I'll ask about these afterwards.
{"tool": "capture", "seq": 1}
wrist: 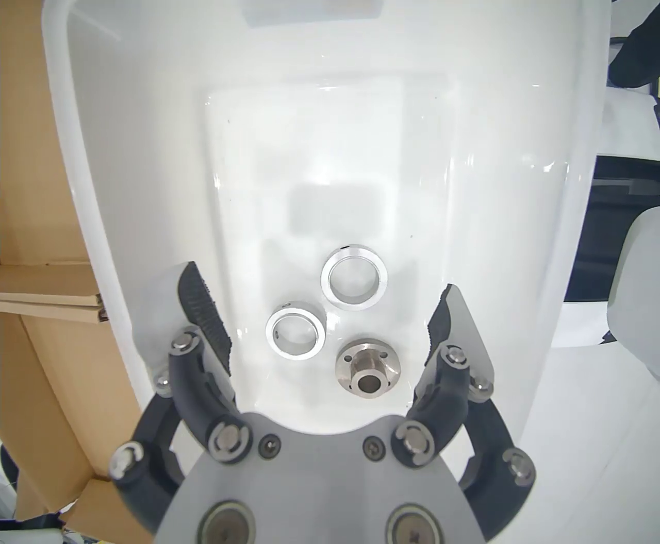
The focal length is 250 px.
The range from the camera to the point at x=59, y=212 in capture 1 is 19.8 cm.
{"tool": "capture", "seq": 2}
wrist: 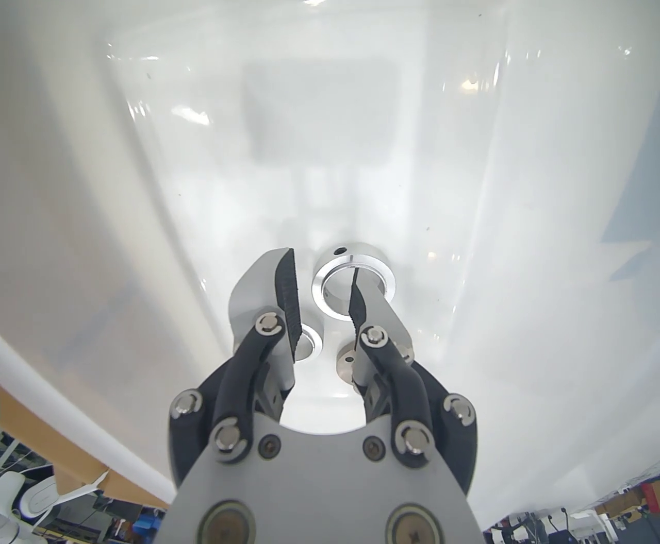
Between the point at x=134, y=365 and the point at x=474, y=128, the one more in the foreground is the point at x=474, y=128.
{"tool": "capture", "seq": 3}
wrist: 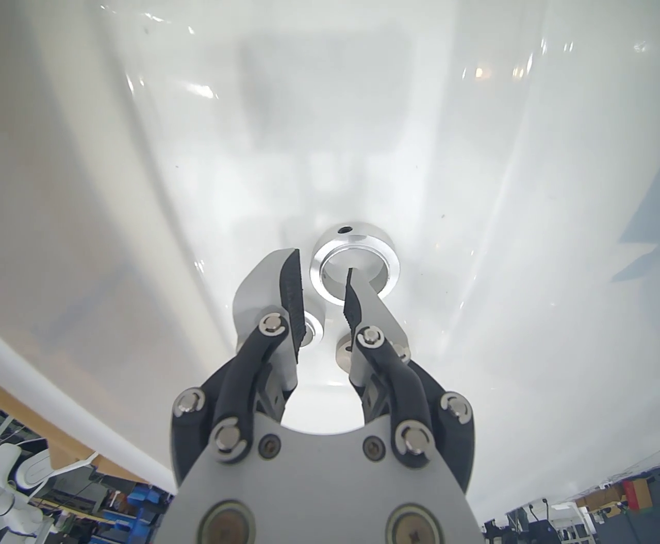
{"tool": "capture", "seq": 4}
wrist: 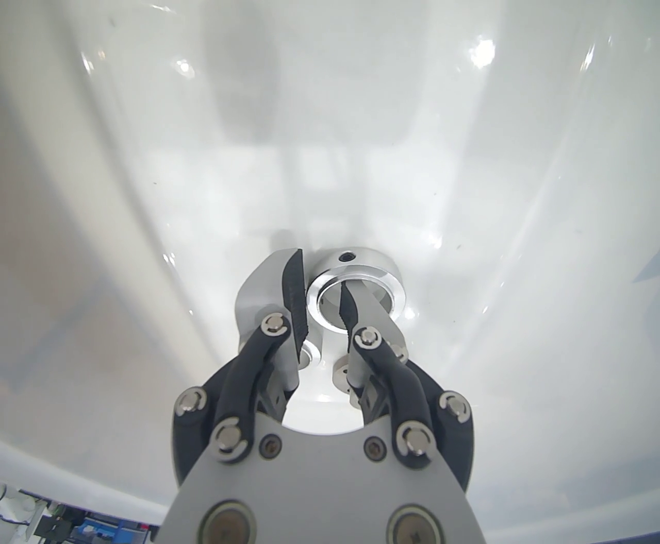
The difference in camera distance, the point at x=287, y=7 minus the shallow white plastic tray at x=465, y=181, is -2.8 cm.
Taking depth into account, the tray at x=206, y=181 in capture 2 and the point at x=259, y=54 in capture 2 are 6.3 cm apart.
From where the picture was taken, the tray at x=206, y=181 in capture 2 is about 12.8 cm away.
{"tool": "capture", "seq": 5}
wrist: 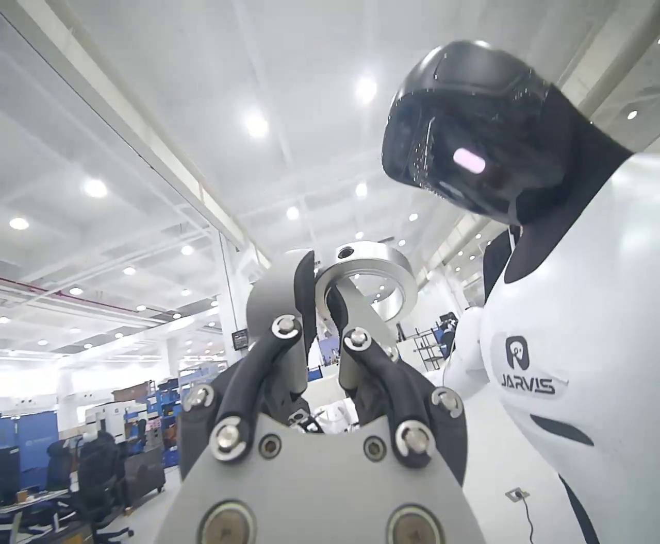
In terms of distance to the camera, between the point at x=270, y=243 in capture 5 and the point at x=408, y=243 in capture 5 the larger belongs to the point at x=408, y=243 in capture 5.
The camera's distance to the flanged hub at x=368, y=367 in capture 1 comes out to 19.7 cm.
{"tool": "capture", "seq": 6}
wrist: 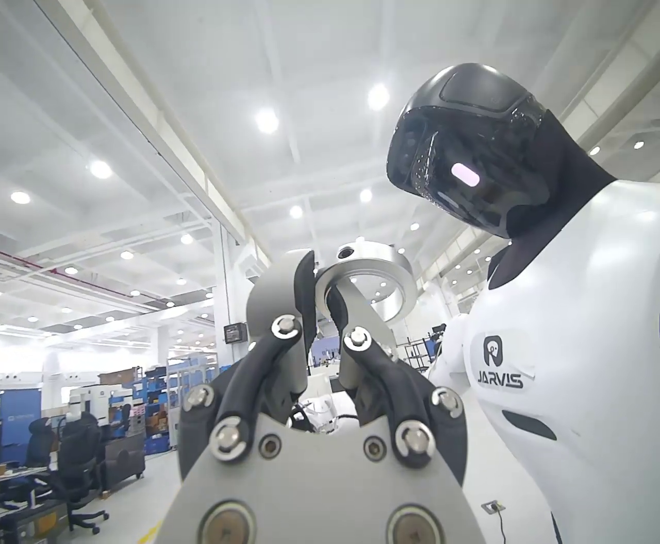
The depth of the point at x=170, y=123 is 402.6 cm.
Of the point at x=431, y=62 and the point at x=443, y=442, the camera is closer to the point at x=443, y=442.
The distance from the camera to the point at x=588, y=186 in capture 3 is 10.8 cm.
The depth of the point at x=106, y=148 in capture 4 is 9.1 cm.
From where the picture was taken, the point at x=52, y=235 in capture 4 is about 10.9 cm away.
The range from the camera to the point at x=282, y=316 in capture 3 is 9.4 cm.
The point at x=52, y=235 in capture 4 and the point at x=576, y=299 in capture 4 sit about 26.4 cm from each other.
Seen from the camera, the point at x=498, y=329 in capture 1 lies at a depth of 19.4 cm.
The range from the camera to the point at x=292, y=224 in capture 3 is 13.6 cm.
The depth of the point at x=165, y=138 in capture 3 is 11.3 cm.
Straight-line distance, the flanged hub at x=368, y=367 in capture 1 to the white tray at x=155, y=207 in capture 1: 20.7 cm.
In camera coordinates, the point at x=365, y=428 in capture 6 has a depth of 6.3 cm.
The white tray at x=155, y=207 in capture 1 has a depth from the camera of 18.2 cm.
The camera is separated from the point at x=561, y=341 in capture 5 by 18.6 cm.
